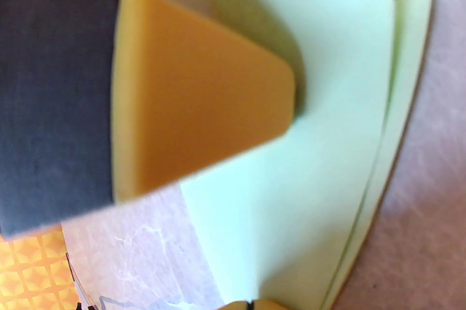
Q1. The paper at [272, 214] within 5.1 cm of the fingers' ends? Yes or no?
A1. yes

